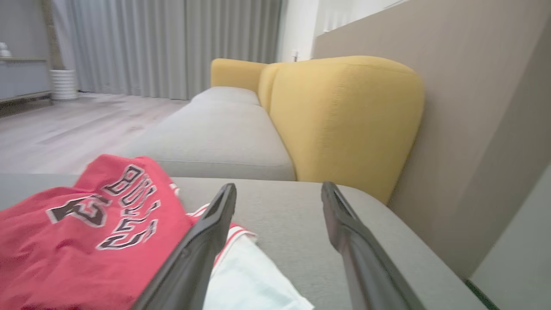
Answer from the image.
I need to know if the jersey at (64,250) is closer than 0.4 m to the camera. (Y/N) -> Y.
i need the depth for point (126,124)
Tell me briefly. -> I'd say 1.99 m.
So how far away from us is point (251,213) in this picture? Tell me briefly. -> Close to 0.36 m.
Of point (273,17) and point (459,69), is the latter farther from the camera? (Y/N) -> N.
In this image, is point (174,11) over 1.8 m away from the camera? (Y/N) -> Y.
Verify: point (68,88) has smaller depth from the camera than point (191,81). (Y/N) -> Y.
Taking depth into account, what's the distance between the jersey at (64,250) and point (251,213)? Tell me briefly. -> Roughly 0.23 m.
